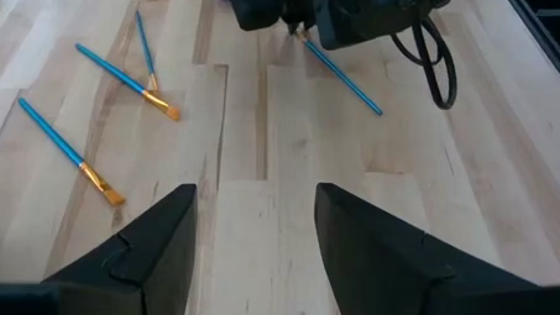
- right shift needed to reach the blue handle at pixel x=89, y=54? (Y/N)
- N
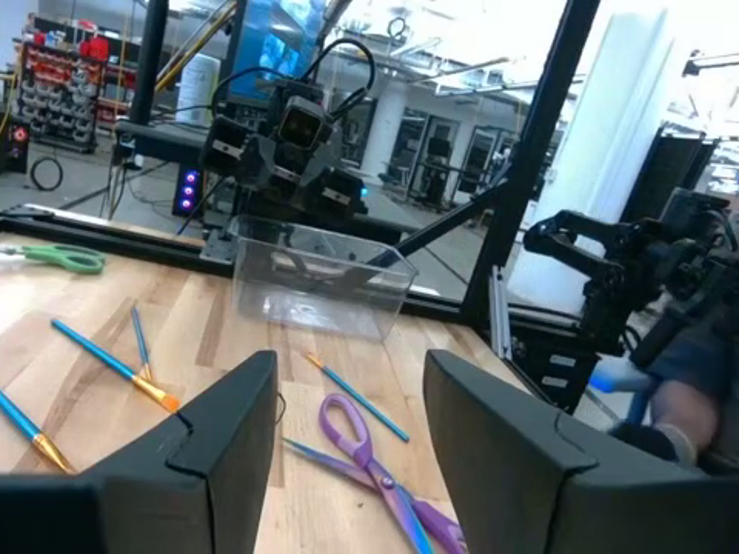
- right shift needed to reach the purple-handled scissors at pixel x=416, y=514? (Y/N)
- Y
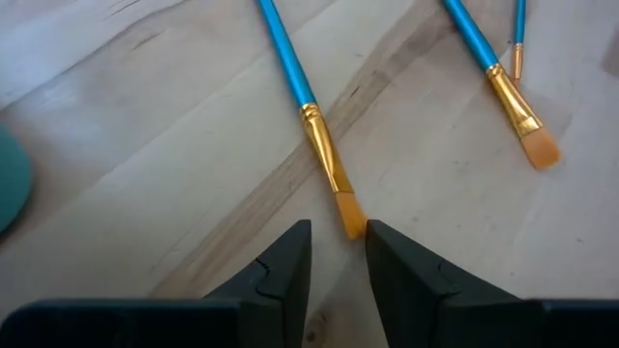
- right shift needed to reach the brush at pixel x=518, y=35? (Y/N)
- Y
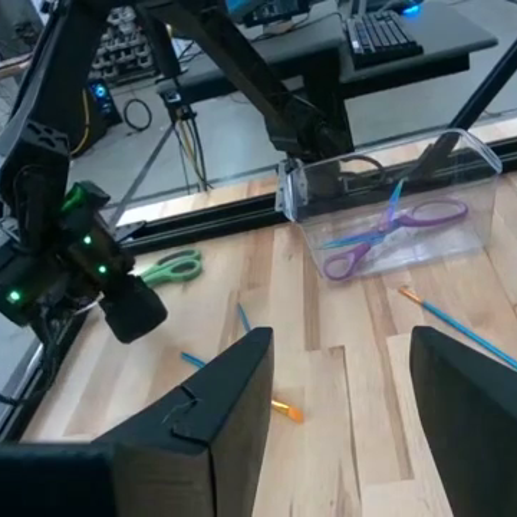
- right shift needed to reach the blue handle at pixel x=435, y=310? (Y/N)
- Y
